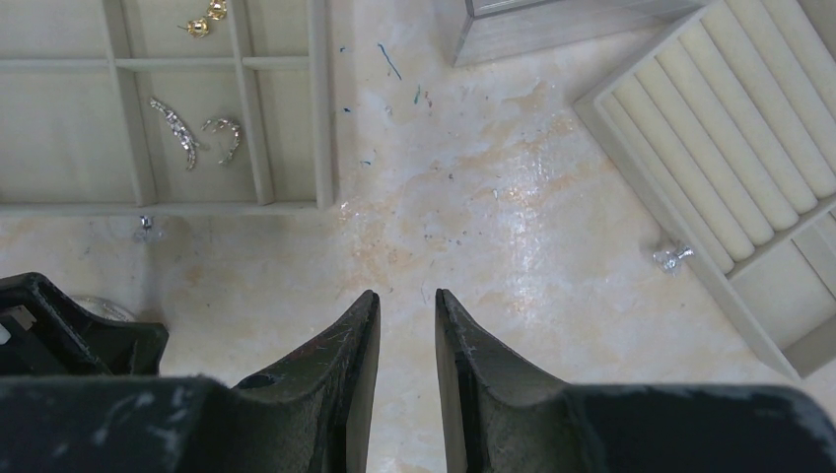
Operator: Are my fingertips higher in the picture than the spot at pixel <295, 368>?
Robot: yes
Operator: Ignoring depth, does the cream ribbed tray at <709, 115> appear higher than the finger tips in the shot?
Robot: yes
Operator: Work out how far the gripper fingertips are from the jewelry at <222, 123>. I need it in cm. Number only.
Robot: 18.6
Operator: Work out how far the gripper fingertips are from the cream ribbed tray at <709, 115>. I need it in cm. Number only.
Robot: 22.1
